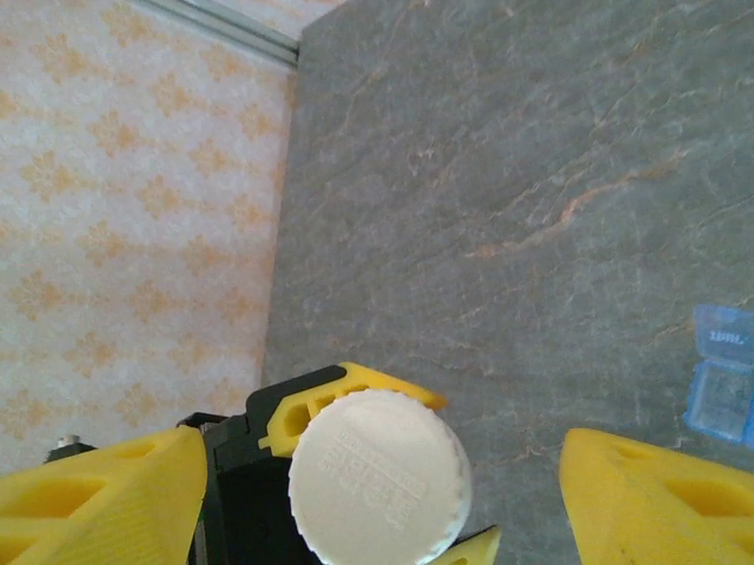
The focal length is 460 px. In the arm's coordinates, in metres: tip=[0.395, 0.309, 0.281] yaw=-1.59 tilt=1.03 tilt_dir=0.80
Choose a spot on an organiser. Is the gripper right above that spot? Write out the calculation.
Organiser: at (722, 379)
Where the gripper would land: (436, 442)
Offset right in the picture: about -0.001 m
Offset up in the picture: about 0.007 m
Picture right, in the arm's axes = (cos(yaw), sin(yaw)) = (cos(-1.59), sin(-1.59)) = (-0.019, -1.000)
Picture up, in the arm's axes = (-sin(yaw), cos(yaw)) = (1.000, -0.019)
Move = offset right * picture right + offset up * picture up = -0.001 * (-0.019, -1.000) + 0.007 * (1.000, -0.019) = (0.007, 0.001) m
Target = tip + move = (0.395, 0.309) + (0.007, 0.001) = (0.402, 0.310) m
Distance to move = sqrt(0.007^2 + 0.001^2) = 0.007 m
Lined up (within 0.02 m)? 0.007 < 0.02, so yes
